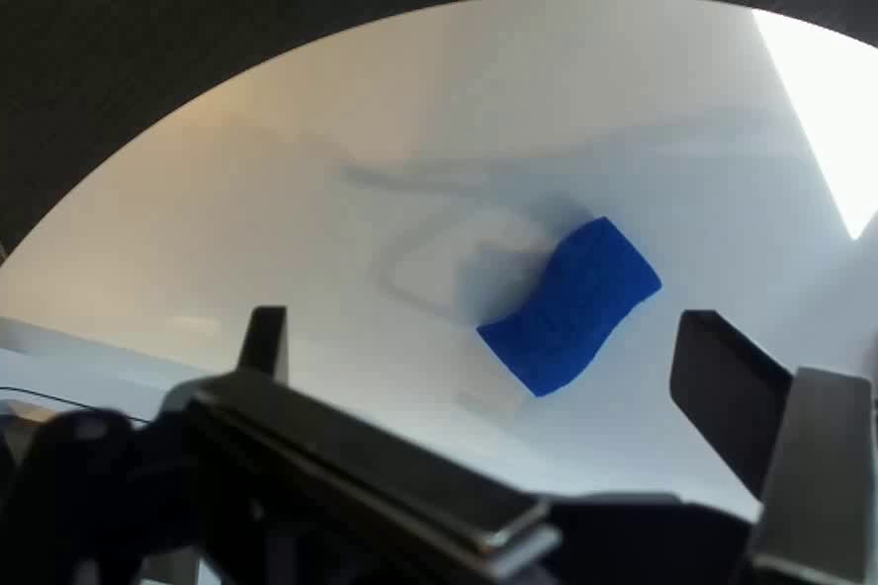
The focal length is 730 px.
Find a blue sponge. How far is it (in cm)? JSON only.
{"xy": [601, 280], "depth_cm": 46.6}
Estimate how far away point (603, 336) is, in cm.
47.3
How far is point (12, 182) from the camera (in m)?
1.210
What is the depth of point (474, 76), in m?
0.453
